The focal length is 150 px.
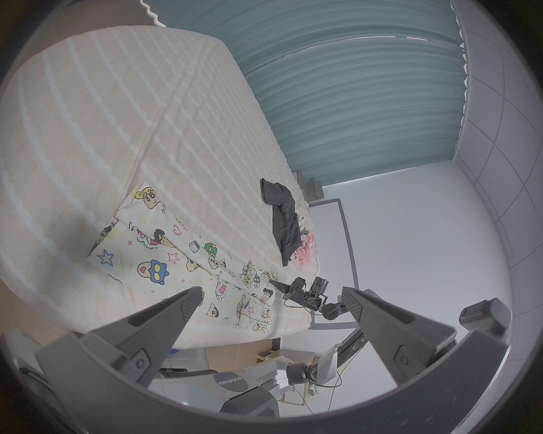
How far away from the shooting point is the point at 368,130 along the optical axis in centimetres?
130.9

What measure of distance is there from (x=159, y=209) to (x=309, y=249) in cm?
100.7

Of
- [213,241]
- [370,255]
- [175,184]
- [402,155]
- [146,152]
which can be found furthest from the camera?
[402,155]

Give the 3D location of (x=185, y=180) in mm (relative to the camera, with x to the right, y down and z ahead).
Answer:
(-217, -92, 336)

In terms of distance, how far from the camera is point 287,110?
1267mm

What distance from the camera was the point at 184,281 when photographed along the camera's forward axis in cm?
26.5

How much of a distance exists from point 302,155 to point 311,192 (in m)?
0.557

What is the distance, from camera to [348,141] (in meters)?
1.472

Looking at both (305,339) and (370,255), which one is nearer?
(305,339)

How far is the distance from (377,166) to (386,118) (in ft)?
2.330

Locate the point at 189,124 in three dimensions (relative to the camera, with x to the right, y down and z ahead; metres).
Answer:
(-0.247, -0.279, 0.360)

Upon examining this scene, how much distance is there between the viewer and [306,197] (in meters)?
2.004

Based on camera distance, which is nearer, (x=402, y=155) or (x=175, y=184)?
(x=175, y=184)

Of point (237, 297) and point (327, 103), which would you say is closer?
point (237, 297)

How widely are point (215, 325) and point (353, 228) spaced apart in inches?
65.24

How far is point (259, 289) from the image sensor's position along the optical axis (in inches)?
18.48

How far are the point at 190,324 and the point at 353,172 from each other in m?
2.249

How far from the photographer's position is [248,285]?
1.431ft

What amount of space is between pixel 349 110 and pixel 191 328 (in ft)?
6.168

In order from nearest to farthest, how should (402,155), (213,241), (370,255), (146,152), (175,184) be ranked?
(146,152), (175,184), (213,241), (370,255), (402,155)

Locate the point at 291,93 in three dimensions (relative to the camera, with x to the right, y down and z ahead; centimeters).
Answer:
(18.8, -115.9, 111.8)

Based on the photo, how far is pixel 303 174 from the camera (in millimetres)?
1995

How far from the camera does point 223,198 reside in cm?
46.6
